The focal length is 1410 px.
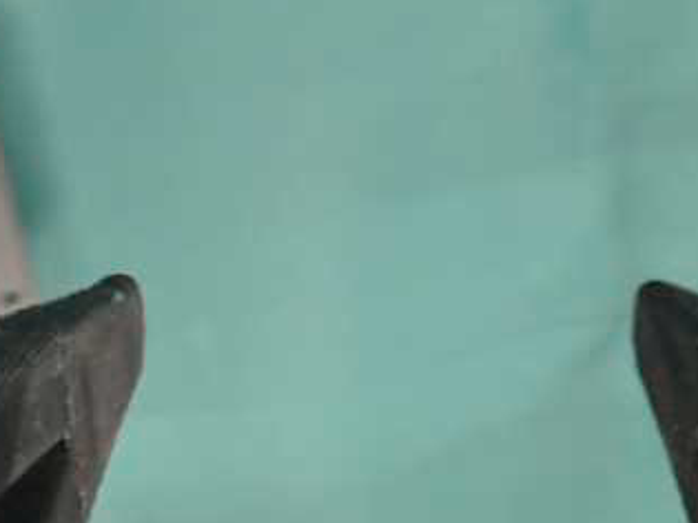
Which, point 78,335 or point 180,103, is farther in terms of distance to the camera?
point 180,103

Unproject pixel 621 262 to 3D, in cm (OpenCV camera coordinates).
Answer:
(8.9, 0.0, 46.0)

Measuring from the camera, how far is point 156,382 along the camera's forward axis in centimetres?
45.5

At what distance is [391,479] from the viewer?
485 millimetres

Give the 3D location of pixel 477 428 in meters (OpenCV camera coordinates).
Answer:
(0.044, 0.057, 0.481)

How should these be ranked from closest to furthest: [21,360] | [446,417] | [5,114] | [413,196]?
[21,360], [5,114], [413,196], [446,417]

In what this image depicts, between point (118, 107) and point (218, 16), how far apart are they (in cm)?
4.0

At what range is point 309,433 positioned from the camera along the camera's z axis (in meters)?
0.472

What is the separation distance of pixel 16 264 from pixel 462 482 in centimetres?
17.5

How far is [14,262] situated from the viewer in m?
0.410

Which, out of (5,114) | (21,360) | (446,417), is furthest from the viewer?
(446,417)

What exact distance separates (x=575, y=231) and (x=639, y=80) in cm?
5.3

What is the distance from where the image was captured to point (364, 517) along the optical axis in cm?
49.1

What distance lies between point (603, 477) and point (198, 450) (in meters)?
0.144

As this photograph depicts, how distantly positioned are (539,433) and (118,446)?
14.3 centimetres

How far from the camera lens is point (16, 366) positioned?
0.126 m

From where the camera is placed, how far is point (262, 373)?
459mm

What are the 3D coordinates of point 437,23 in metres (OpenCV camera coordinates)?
(0.026, -0.070, 0.414)

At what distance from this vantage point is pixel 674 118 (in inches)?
17.31

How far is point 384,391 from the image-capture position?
0.469m

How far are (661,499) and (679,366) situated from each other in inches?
14.75

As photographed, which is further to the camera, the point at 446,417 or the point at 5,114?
the point at 446,417

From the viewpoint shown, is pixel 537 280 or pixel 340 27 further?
pixel 537 280
